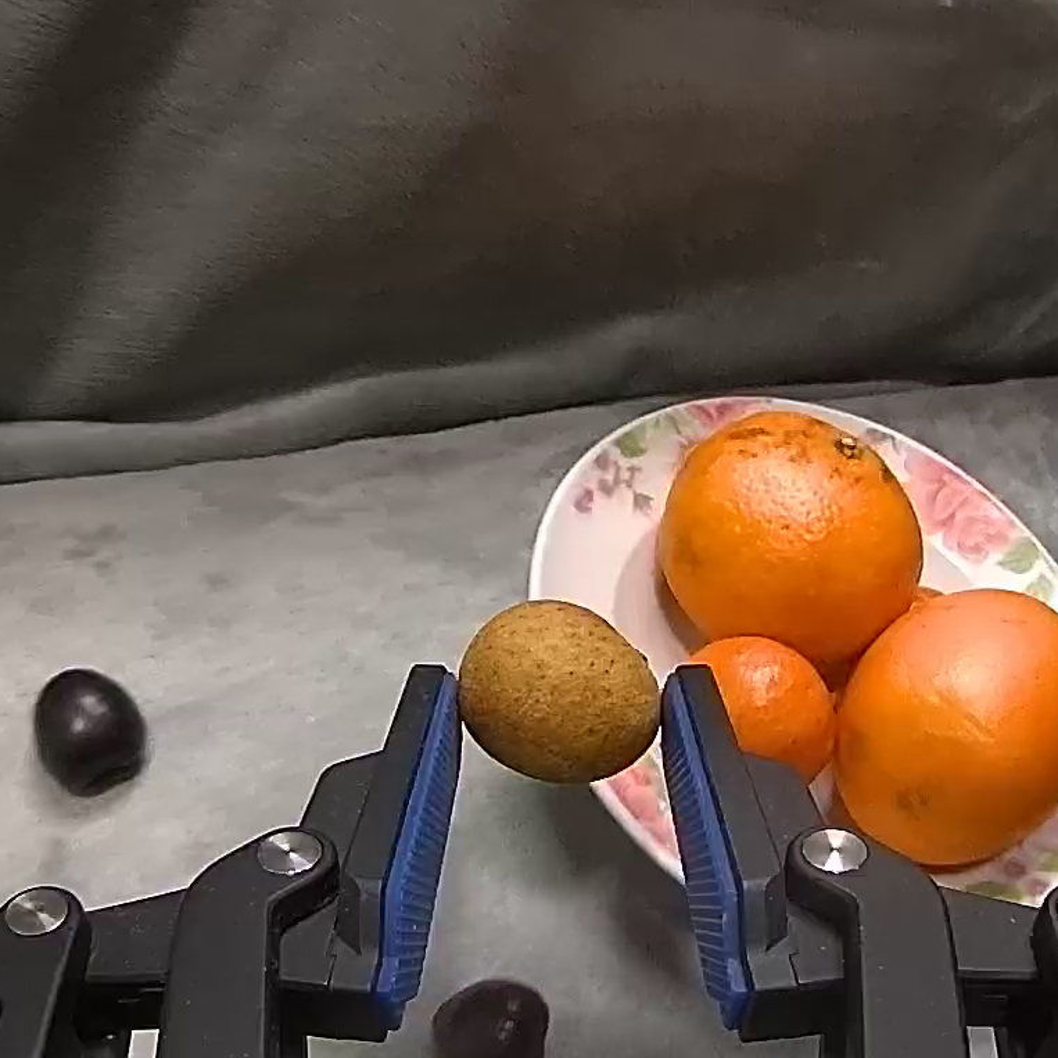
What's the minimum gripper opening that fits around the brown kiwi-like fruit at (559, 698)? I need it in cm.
2.9 cm
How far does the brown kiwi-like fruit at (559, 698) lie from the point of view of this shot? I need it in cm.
11.3 cm
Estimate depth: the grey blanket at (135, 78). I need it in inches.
6.9 in
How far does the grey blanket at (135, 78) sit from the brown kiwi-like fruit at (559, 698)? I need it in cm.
17.7 cm
